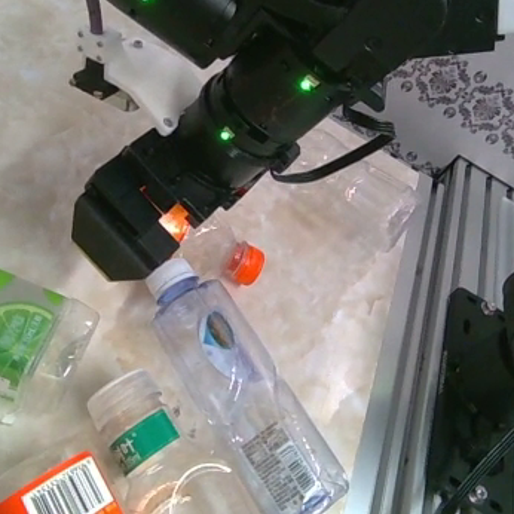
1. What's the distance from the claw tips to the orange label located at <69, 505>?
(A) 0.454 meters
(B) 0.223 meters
B
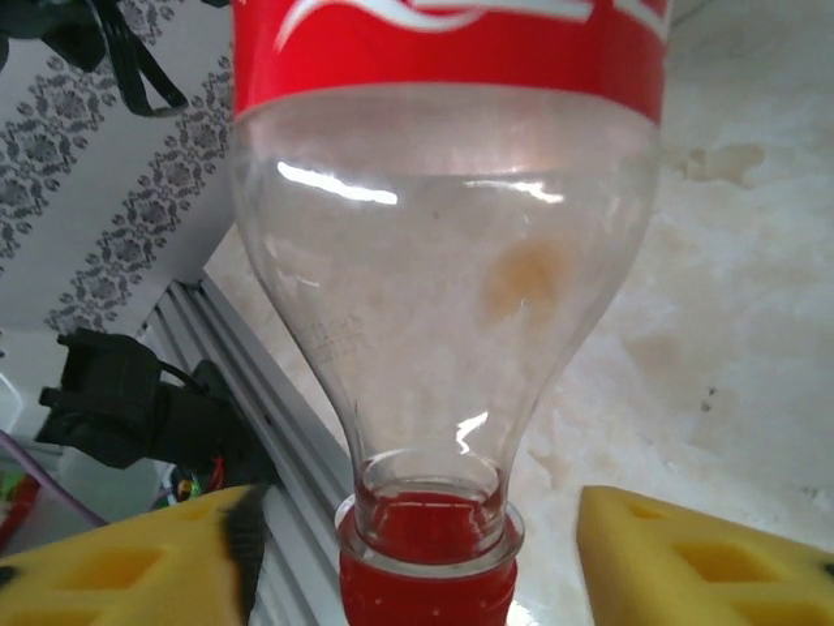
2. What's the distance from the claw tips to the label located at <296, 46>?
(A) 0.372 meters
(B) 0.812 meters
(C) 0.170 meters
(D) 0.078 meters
D
